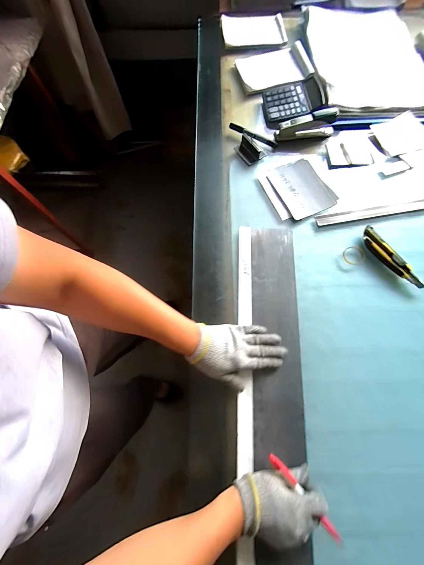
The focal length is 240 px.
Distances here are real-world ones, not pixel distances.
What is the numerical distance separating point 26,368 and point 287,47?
1.02 meters

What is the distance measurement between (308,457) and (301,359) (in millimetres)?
160

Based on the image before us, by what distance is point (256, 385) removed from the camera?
0.44 meters

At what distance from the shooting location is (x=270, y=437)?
413 millimetres

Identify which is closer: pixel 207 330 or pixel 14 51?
pixel 207 330

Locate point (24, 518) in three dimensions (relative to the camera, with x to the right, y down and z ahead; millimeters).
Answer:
(-167, 210, 209)

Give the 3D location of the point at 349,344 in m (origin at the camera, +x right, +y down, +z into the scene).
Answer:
(0.278, 0.126, 0.475)

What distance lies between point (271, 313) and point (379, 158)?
1.624 ft

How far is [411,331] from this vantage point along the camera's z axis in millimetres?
479

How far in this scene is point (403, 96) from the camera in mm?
754

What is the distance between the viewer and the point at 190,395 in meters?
0.56

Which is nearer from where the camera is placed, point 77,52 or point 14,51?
point 14,51

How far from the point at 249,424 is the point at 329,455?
144 millimetres

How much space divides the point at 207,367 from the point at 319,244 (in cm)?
36.3

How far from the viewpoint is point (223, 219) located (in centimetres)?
55.0

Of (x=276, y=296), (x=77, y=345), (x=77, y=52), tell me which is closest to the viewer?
(x=77, y=345)

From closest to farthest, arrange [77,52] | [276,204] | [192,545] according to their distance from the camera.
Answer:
1. [192,545]
2. [276,204]
3. [77,52]

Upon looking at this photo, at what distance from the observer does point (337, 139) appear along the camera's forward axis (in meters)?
0.60

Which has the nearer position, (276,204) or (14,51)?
(276,204)

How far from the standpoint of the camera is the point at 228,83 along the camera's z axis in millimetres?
691

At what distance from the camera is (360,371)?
0.46 meters

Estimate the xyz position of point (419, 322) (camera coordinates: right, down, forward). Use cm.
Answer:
(42.6, 8.3, 48.3)

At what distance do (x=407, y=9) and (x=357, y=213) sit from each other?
888 mm
